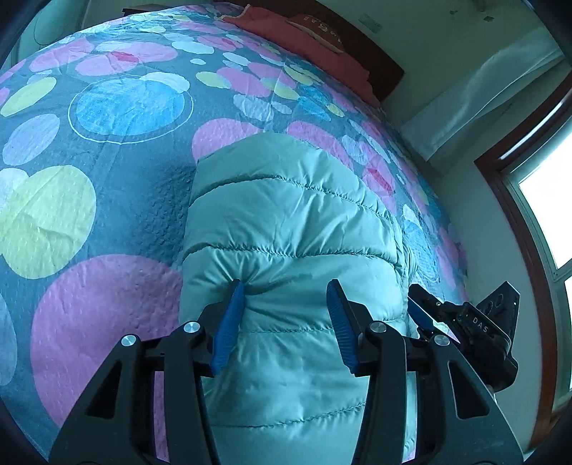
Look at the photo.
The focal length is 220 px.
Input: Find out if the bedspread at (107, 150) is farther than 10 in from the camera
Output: No
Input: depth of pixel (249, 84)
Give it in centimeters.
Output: 36.5 cm
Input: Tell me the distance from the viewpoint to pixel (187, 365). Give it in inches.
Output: 2.2 in
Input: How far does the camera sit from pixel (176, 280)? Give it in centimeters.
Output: 14.6 cm
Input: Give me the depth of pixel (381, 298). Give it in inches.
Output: 5.5 in
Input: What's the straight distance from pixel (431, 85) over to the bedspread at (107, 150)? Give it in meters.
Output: 1.745 m
